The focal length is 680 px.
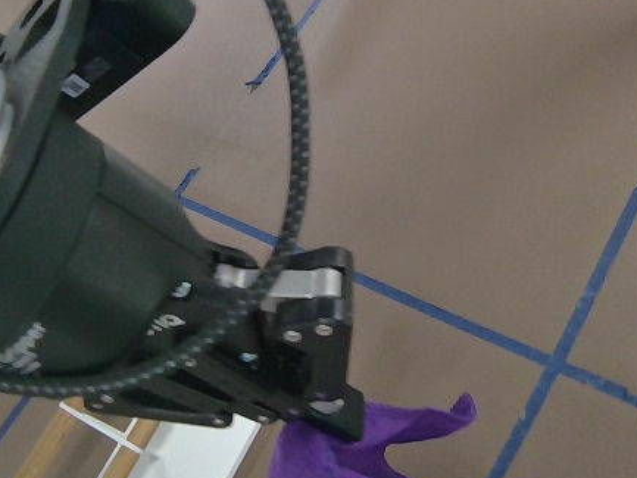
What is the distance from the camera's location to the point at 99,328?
0.18 metres

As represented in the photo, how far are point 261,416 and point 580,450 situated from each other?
0.986ft

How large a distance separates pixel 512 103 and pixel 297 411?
18.14 inches

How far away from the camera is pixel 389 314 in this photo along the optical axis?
0.57m

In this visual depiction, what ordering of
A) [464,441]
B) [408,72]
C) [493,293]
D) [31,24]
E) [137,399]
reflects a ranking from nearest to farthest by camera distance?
[31,24], [137,399], [464,441], [493,293], [408,72]

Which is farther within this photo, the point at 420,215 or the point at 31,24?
the point at 420,215

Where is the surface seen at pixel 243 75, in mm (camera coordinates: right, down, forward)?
(-85, -185, 771)

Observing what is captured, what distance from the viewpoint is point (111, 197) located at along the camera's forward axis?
0.18 meters

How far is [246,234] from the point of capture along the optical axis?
2.145 feet

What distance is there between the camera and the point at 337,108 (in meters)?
0.70

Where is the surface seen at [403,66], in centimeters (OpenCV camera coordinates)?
(8.5, -17.4, 70.1)

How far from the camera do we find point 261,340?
0.756ft

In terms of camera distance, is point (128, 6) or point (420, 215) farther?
point (420, 215)

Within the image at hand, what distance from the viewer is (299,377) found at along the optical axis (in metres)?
0.24

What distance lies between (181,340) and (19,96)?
78mm

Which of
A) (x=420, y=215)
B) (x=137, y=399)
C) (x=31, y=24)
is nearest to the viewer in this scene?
(x=31, y=24)

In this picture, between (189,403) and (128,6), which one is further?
(189,403)

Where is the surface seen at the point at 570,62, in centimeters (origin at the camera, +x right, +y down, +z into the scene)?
(22.7, -16.0, 64.3)

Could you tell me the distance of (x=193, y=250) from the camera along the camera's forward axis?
0.20 m

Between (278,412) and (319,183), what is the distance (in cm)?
41.9

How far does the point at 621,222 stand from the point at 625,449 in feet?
0.58

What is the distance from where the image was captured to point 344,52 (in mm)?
739
